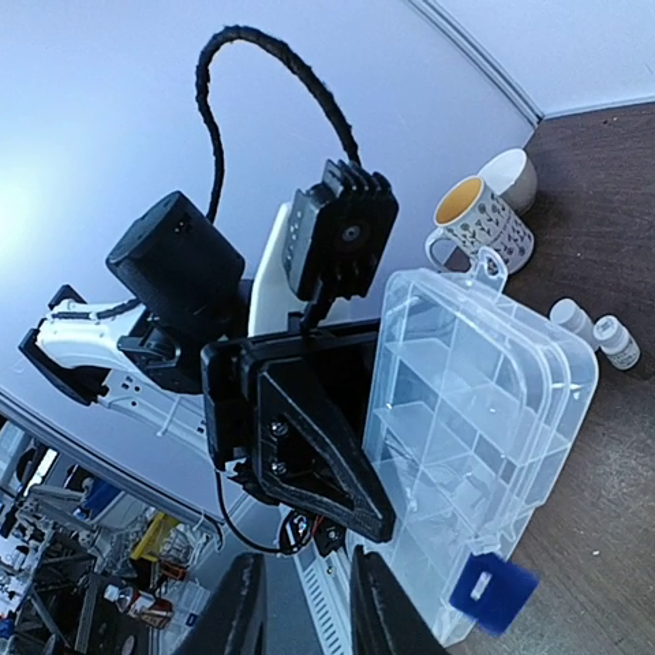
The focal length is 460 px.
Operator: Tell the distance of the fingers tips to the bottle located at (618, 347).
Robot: roughly 14 inches
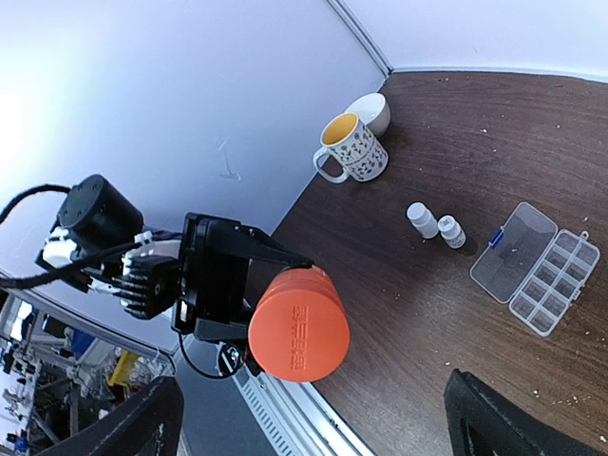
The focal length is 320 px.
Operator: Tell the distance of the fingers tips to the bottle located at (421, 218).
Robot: roughly 15 inches
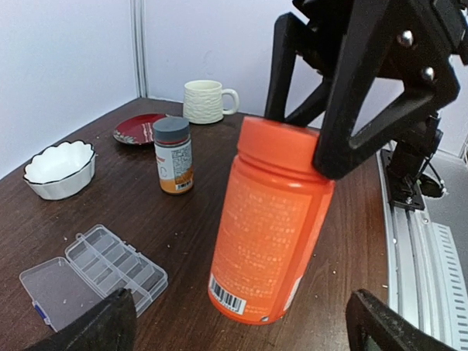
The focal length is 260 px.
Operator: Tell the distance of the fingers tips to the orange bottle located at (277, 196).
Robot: roughly 2 inches
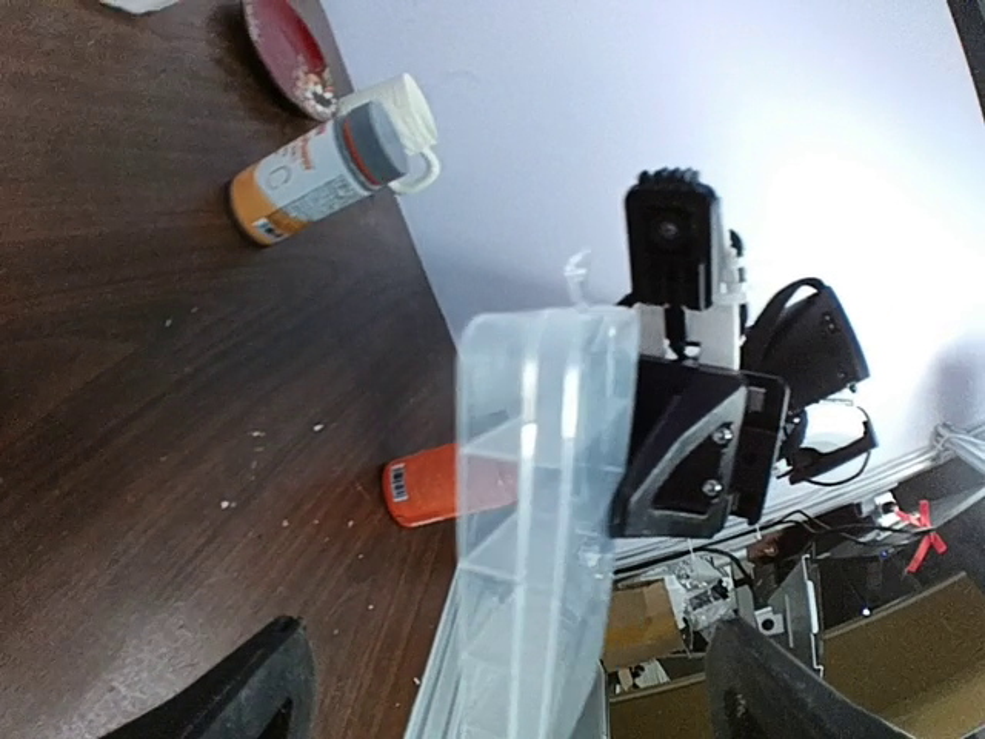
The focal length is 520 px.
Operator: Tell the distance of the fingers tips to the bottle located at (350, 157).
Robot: roughly 10 inches
